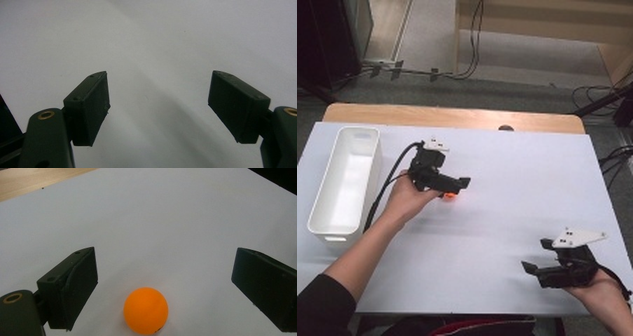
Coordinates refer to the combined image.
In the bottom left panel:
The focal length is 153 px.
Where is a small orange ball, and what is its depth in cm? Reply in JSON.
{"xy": [145, 310], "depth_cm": 12.4}
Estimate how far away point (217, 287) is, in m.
0.184
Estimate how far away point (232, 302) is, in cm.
17.8
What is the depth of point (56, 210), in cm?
20.6
